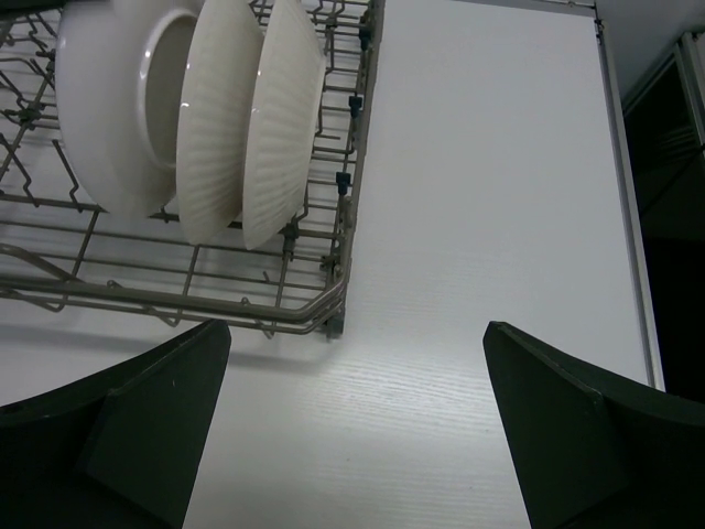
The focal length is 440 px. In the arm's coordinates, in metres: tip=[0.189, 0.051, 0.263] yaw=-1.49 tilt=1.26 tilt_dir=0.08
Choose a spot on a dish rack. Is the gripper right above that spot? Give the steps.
Dish rack: pixel (69, 254)
Going straight down, the gripper lands at: (351, 411)
Offset right in the picture ~ -0.282 m
Offset up in the picture ~ 0.147 m
Picture right, in the arm's axes = (cos(yaw), sin(yaw)) = (cos(-1.49), sin(-1.49)) = (0.081, -0.997)
Picture up, in the arm's axes = (-sin(yaw), cos(yaw)) = (0.997, 0.081)
Move = offset right * picture right + offset up * picture up = -0.282 * (0.081, -0.997) + 0.147 * (0.997, 0.081) = (0.124, 0.293) m
New position = tip + move = (0.189, 0.051) + (0.124, 0.293) = (0.313, 0.344) m
Distance to move = sqrt(0.124**2 + 0.293**2) = 0.318 m
Lined up (within 0.02 m)? 0.318 >= 0.02, so no
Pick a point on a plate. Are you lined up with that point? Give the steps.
Plate: pixel (292, 63)
Going straight down, the gripper lands at: (351, 411)
Offset right in the picture ~ -0.038 m
Offset up in the picture ~ 0.189 m
Picture right, in the arm's axes = (cos(yaw), sin(yaw)) = (cos(-1.49), sin(-1.49)) = (0.081, -0.997)
Picture up, in the arm's axes = (-sin(yaw), cos(yaw)) = (0.997, 0.081)
Move = offset right * picture right + offset up * picture up = -0.038 * (0.081, -0.997) + 0.189 * (0.997, 0.081) = (0.185, 0.053) m
New position = tip + move = (0.189, 0.051) + (0.185, 0.053) = (0.374, 0.104) m
Distance to move = sqrt(0.185**2 + 0.053**2) = 0.192 m
Lined up (within 0.02 m)? 0.192 >= 0.02, so no
